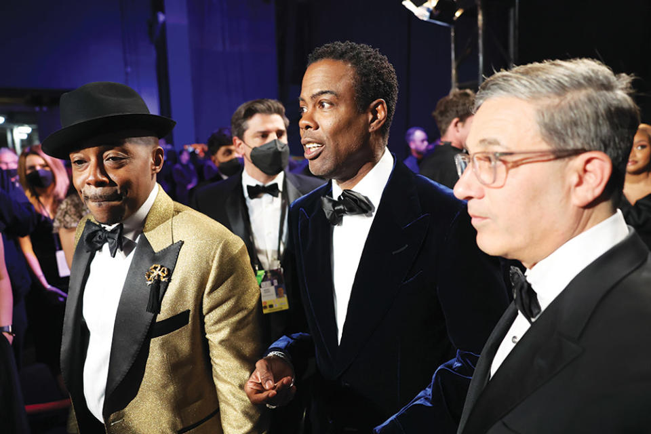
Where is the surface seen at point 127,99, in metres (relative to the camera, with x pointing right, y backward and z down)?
(-0.67, -1.59, -0.40)

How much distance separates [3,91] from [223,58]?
5253 millimetres

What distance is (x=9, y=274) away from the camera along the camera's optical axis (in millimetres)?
2947

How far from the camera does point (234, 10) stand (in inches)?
467

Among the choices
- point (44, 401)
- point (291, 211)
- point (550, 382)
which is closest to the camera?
point (550, 382)

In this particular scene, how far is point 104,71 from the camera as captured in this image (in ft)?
41.3

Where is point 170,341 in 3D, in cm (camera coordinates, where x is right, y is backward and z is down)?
(-49, -150, 40)

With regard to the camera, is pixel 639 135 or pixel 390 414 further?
pixel 639 135

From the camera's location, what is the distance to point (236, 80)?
12.2 m

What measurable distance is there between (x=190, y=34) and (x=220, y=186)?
10.3 m

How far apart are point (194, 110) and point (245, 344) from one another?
1170 cm

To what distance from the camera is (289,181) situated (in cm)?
310

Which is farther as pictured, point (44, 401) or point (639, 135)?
point (44, 401)

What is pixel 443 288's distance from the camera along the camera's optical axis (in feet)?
4.44

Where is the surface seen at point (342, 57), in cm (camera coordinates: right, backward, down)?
(6, -161, -54)

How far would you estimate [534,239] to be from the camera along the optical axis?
896 mm

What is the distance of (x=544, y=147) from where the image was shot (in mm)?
854

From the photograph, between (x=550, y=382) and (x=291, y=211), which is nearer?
(x=550, y=382)

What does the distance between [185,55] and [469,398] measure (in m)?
12.5

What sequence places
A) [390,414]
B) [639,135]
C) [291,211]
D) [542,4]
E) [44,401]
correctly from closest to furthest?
[390,414]
[291,211]
[639,135]
[44,401]
[542,4]

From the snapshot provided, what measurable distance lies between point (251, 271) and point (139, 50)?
1360cm

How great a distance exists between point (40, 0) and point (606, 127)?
1406 centimetres

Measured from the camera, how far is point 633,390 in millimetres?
701
